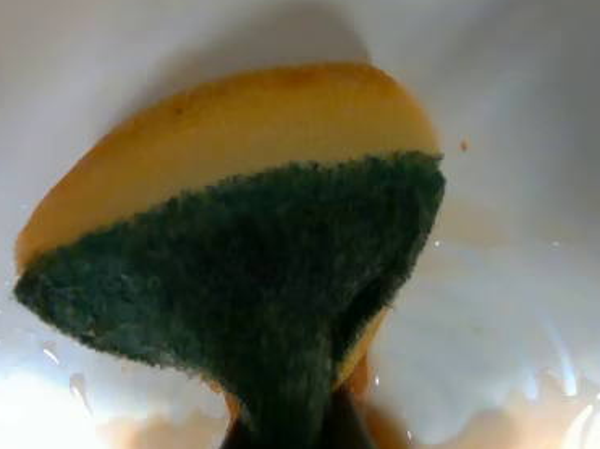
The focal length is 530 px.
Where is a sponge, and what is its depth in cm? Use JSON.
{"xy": [222, 243], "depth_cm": 6.8}
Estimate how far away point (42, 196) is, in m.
0.08
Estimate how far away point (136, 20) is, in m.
0.07
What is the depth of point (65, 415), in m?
0.09
